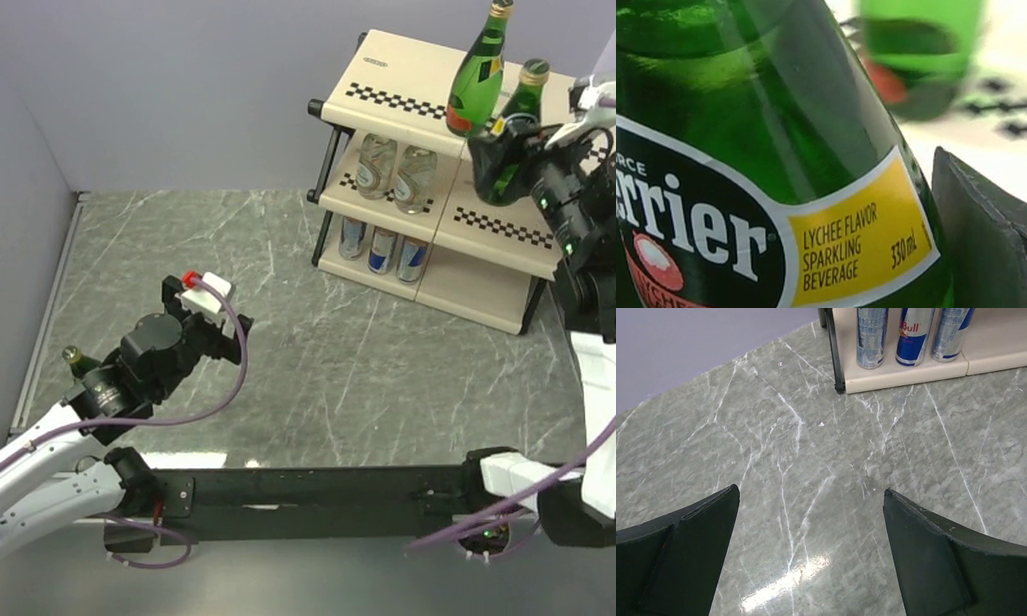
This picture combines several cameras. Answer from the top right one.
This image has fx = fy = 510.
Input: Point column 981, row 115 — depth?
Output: About 0.284m from the camera.
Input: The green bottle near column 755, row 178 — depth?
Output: About 0.068m from the camera.
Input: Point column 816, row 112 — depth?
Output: About 0.069m from the camera.
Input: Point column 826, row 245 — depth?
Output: About 0.074m from the camera.
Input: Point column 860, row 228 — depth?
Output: About 0.077m from the camera.
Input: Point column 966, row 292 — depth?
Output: About 0.111m from the camera.
